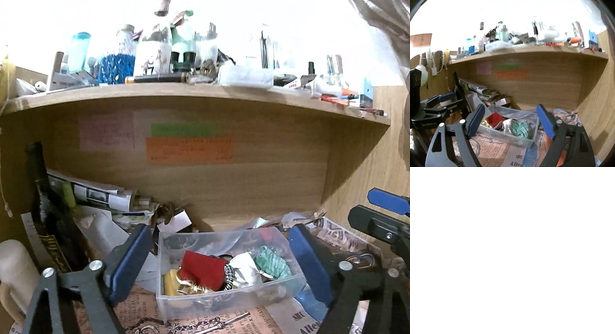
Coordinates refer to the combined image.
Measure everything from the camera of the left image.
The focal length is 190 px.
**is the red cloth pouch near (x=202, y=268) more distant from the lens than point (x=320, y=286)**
yes

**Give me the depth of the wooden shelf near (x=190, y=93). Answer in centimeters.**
I'd estimate 20.6 cm.

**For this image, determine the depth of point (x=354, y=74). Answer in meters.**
The depth is 0.375 m.

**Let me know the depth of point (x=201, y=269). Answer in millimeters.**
The camera is 284 mm from point (x=201, y=269).

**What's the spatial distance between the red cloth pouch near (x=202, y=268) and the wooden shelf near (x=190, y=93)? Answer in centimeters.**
26.5 cm

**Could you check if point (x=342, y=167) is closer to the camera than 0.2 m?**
no

